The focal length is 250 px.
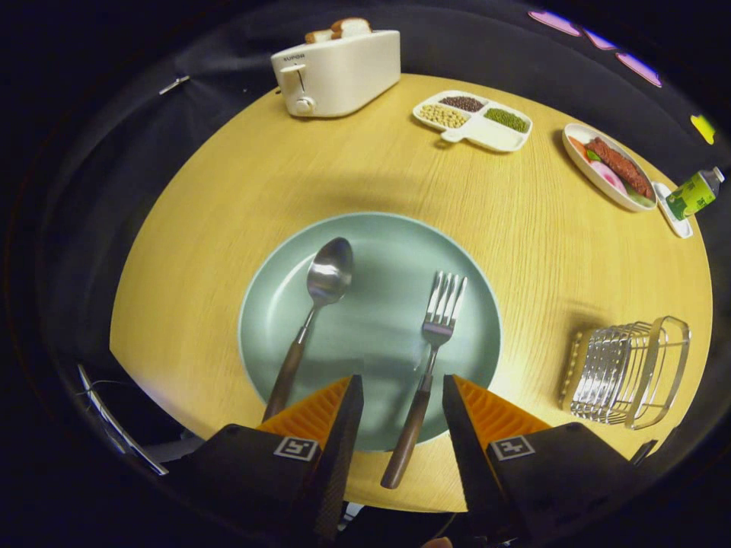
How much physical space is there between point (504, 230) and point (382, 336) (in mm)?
165

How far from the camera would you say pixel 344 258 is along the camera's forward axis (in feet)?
0.679

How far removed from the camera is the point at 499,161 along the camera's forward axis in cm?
24.9

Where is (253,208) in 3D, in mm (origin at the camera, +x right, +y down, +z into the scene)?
(-136, -89, 268)

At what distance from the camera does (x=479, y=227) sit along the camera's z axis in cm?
22.0

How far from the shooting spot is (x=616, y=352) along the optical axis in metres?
0.117

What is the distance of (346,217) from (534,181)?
23.0 cm

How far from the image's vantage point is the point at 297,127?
0.322 meters

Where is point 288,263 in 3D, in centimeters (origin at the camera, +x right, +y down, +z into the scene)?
(-6.7, -1.1, 21.1)

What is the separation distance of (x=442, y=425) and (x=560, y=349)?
133 millimetres

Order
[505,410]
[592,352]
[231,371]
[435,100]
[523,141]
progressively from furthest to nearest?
[435,100] > [523,141] > [231,371] > [592,352] > [505,410]

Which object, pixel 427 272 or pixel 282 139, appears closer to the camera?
pixel 427 272

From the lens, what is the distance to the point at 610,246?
0.185 meters

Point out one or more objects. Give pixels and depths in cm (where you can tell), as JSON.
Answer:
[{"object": "spoon", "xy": [311, 320], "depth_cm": 19.9}, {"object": "fork", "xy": [425, 373], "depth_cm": 16.8}, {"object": "table", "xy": [218, 198], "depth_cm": 28.7}, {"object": "green plate", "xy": [378, 312], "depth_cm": 20.2}, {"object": "toaster", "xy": [334, 72]}, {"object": "divided dish", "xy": [473, 120], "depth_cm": 26.0}]

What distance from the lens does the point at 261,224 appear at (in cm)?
25.7

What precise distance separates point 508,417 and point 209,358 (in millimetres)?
269

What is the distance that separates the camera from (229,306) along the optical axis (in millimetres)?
229

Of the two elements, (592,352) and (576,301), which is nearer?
(592,352)
